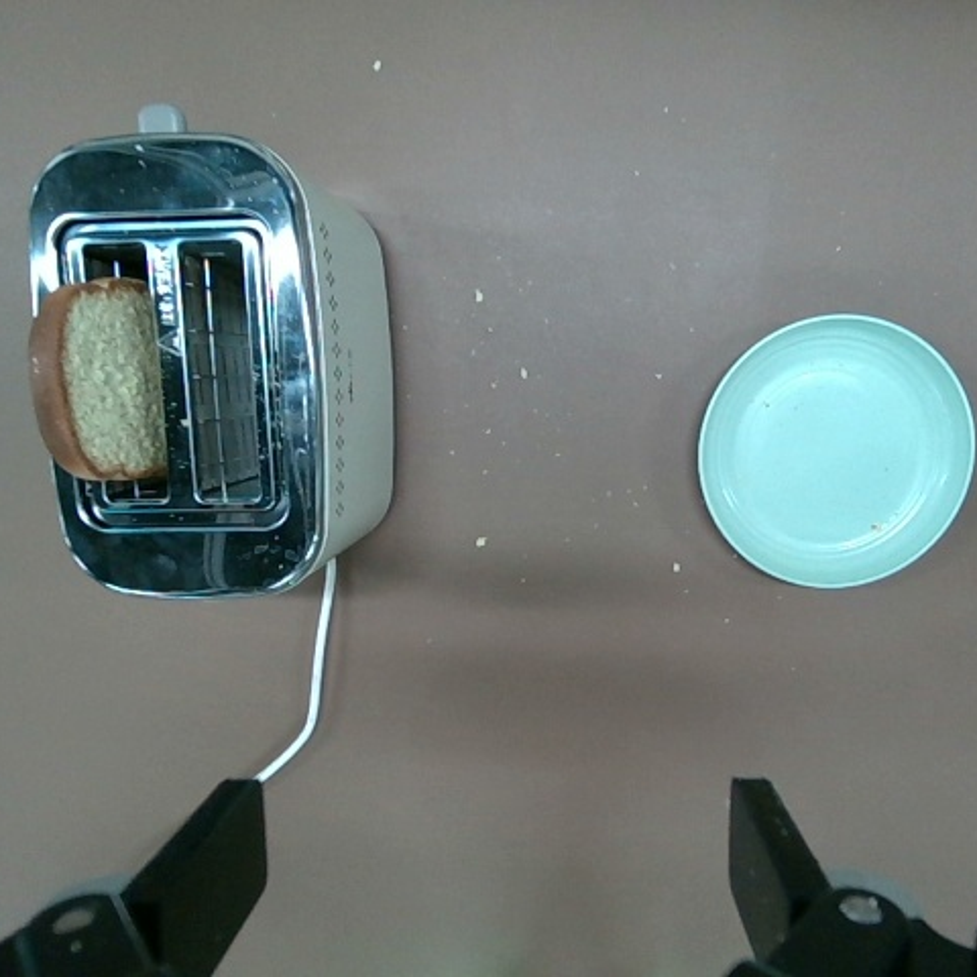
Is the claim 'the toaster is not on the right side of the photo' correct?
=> yes
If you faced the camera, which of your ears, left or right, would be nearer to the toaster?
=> right
